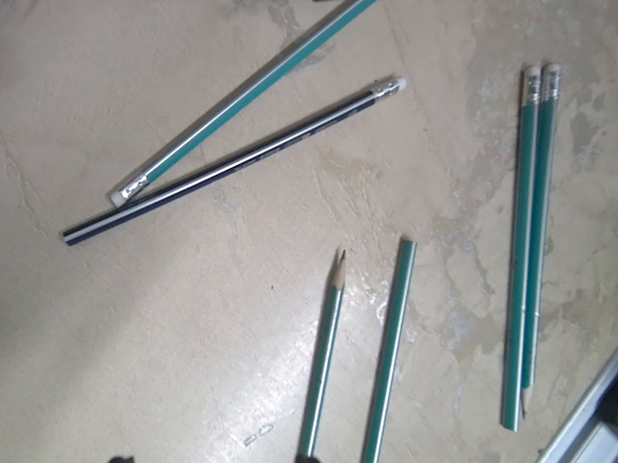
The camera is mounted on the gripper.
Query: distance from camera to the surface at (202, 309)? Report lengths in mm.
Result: The camera is 181mm from the surface at (202, 309).
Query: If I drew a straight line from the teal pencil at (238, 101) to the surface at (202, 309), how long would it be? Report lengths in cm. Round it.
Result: It comes to 10cm.
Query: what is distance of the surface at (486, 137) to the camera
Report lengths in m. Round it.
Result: The surface at (486, 137) sits about 0.24m away.
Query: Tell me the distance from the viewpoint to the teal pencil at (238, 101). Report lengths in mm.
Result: Somewhere near 188mm.
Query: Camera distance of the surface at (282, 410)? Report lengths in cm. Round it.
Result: The camera is 20cm from the surface at (282, 410).
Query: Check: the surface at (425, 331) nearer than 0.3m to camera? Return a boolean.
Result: true
